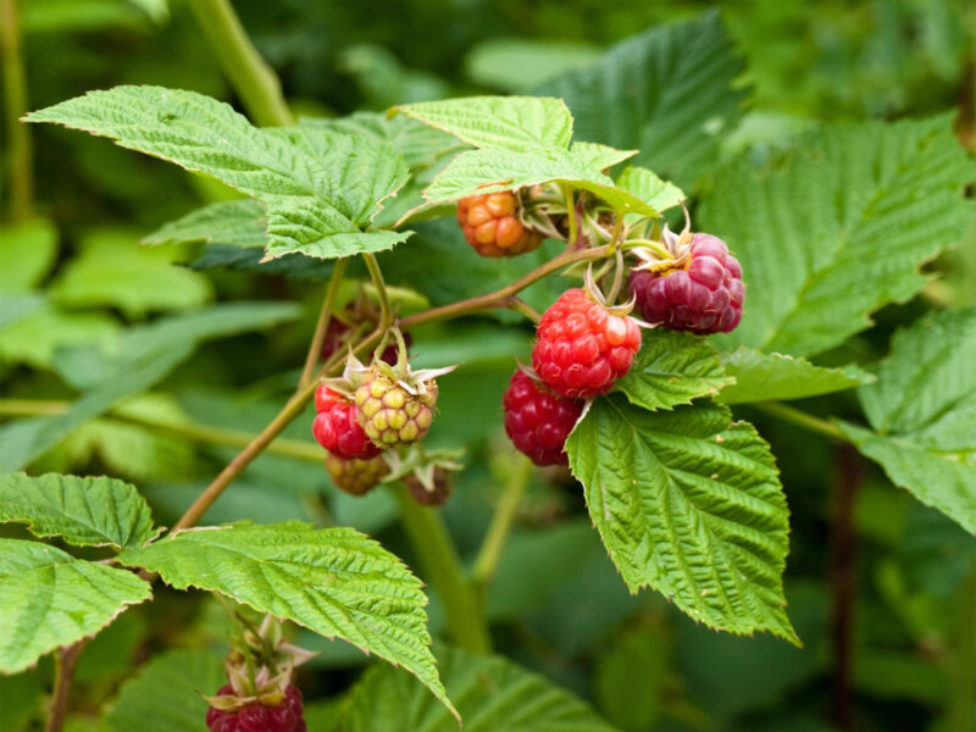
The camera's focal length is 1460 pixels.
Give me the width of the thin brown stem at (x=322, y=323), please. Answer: about 0.2 cm
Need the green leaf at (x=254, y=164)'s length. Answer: about 6.1 cm
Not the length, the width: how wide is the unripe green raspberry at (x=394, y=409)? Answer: about 1.2 cm
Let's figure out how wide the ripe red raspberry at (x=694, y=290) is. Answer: about 1.6 cm
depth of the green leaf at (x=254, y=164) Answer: about 22.6 cm
